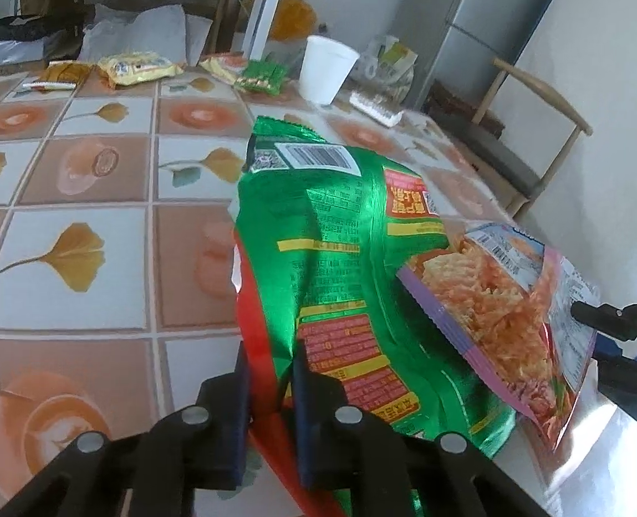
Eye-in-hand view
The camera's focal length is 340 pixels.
Operator: What depth does the camera see the green bag at (327, 259) at? Measure in inches. Tell me briefly.
Robot: Close to 5.3 inches.
Operator: What depth does the camera see the surface at (475, 60) at? Measure in inches. Tell me briefly.
Robot: Close to 59.9 inches.
Operator: What depth does the camera see the surface at (42, 157) at? Measure in inches. Tell me briefly.
Robot: Close to 7.6 inches.
Operator: What depth does the camera see the surface at (67, 464) at? Measure in inches. Tell me briefly.
Robot: Close to 1.8 inches.
Operator: What depth does the camera see the surface at (13, 260) at? Measure in inches. Tell me briefly.
Robot: Close to 5.2 inches.
